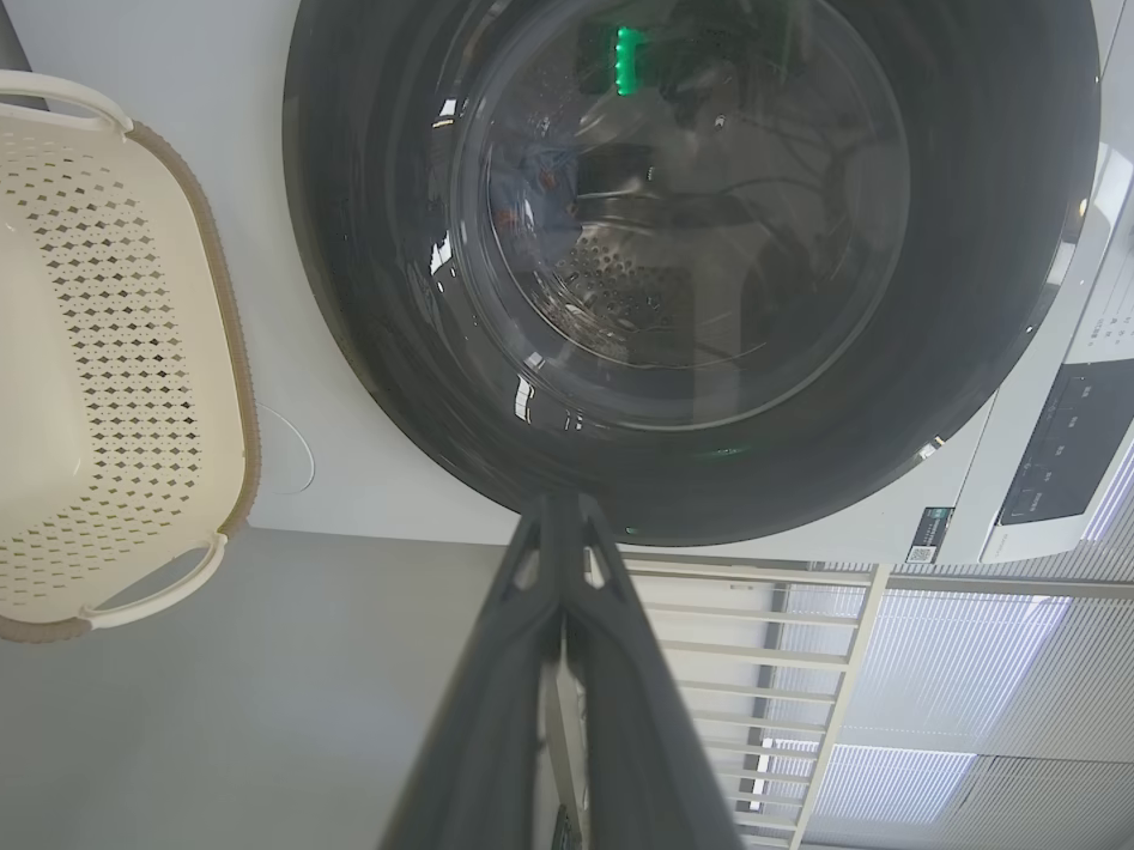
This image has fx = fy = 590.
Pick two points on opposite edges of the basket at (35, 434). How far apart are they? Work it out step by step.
True size ≈ 29.0 cm
Edge pixels: (35, 74), (35, 641)
Size in pixels = 641 - 74 = 567 px
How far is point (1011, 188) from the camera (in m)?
0.312
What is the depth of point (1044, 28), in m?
0.278
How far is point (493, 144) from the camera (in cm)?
39.7
